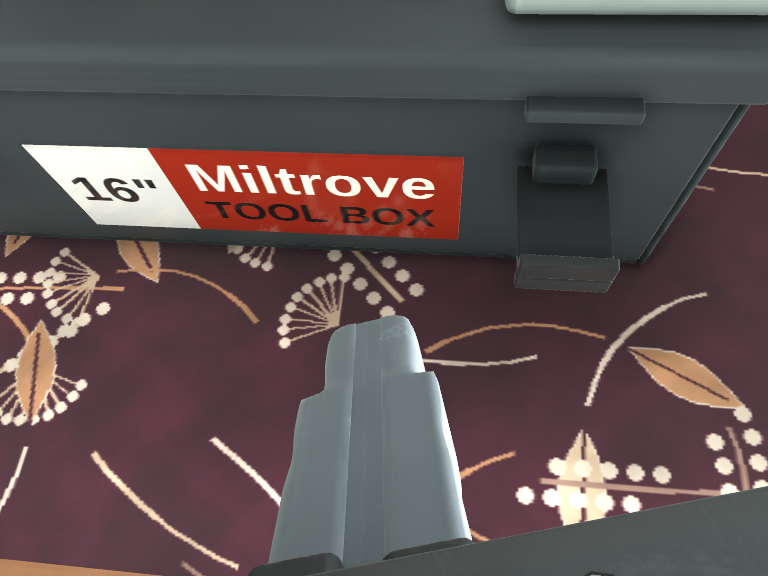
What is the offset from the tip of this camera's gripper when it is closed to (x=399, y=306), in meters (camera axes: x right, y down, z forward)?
(0.010, -0.007, 0.176)

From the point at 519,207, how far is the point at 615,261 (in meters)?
0.043

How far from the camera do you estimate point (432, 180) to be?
0.275m

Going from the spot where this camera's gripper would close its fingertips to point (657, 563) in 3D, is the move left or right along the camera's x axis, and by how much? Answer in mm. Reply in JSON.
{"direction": "right", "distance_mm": 26}

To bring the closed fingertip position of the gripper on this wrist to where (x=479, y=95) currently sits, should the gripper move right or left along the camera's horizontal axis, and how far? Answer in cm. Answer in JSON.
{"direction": "right", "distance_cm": 3.5}

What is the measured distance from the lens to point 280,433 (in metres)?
0.304

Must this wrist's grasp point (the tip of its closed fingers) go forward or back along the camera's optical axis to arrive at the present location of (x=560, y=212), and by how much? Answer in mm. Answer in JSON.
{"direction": "forward", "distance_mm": 90}

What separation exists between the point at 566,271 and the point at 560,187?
0.040 m

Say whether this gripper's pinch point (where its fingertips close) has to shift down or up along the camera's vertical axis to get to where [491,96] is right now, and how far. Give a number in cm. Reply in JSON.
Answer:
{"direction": "up", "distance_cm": 8.4}

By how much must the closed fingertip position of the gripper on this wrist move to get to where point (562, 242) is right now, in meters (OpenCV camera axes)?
(0.070, -0.034, 0.084)

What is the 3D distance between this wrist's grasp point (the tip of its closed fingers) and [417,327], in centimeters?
17.1

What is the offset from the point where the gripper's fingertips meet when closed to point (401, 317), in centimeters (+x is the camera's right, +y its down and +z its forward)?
(0.6, -1.0, -0.7)

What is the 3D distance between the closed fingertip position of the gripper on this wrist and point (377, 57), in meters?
0.109

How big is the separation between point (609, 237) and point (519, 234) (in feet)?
0.112

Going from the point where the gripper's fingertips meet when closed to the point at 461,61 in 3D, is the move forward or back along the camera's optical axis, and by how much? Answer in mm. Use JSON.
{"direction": "forward", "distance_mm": 52}

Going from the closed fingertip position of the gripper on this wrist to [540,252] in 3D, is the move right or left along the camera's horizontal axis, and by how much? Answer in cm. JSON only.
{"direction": "right", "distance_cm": 6.1}

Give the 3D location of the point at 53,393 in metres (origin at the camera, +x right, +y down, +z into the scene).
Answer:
(-0.173, 0.055, 0.321)

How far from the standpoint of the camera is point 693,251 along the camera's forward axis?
329 mm

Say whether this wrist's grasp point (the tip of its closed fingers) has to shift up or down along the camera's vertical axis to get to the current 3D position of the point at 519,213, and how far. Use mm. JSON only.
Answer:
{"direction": "up", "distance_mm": 46}

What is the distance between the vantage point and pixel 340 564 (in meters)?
0.078
